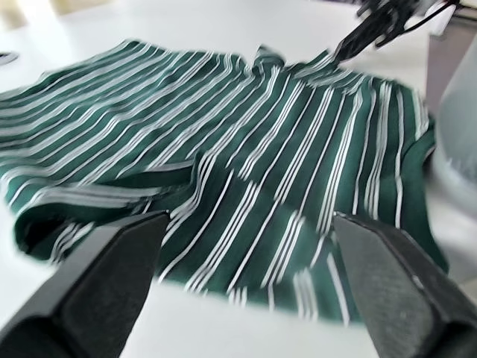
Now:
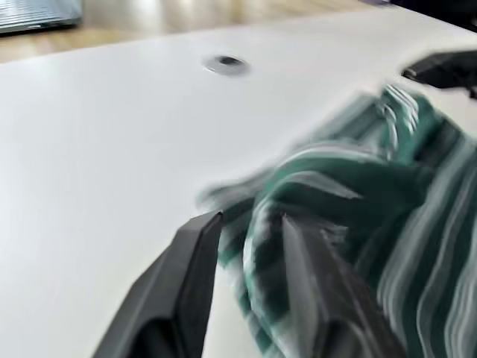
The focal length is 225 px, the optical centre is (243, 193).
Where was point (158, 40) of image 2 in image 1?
out of view
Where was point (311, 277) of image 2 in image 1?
on the gripper
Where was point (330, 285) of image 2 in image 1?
on the gripper
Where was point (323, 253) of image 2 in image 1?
on the gripper
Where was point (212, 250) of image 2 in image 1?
on the gripper
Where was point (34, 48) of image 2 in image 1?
out of view
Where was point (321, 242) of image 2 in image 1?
on the gripper
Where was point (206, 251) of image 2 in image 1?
on the gripper
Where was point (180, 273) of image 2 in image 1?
on the gripper
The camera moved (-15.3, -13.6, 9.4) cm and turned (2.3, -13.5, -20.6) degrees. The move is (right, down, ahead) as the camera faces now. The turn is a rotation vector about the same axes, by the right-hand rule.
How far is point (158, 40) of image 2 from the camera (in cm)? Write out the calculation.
Same point in image 1: out of view, so can't triangulate
Estimated depth ≈ 34.2 cm
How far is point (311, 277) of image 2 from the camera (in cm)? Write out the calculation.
Same point in image 1: it moves with the camera, so can't triangulate
Estimated depth ≈ 6.2 cm
